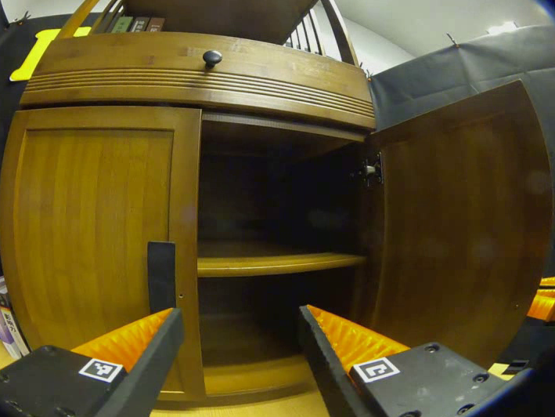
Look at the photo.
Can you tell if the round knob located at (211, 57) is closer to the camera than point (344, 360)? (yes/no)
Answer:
No.
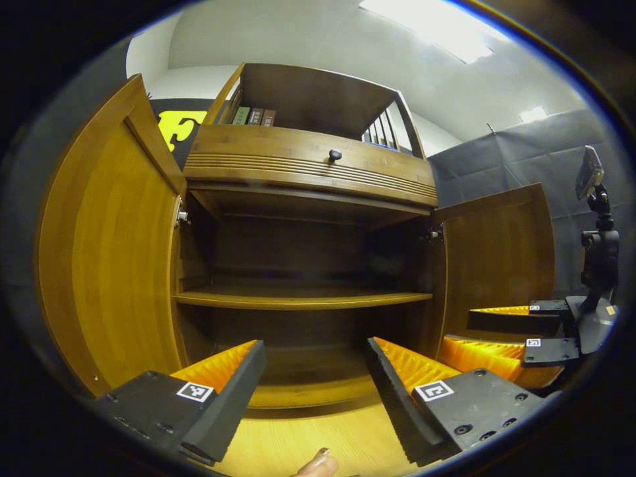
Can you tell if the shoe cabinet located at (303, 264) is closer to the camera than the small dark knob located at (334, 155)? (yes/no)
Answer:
No.
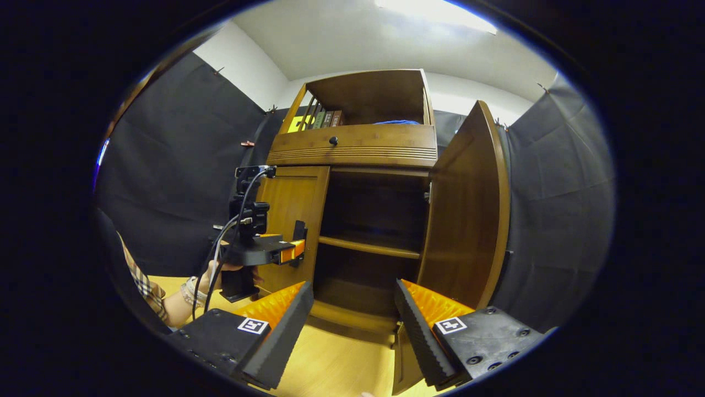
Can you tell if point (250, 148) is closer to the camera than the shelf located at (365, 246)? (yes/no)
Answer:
No.
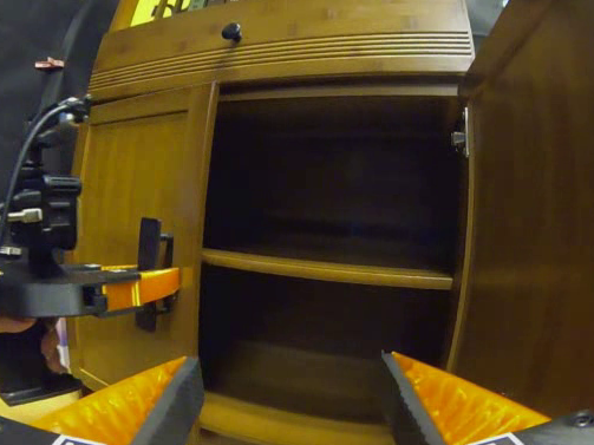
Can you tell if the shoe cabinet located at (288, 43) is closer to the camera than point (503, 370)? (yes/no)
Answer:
No.
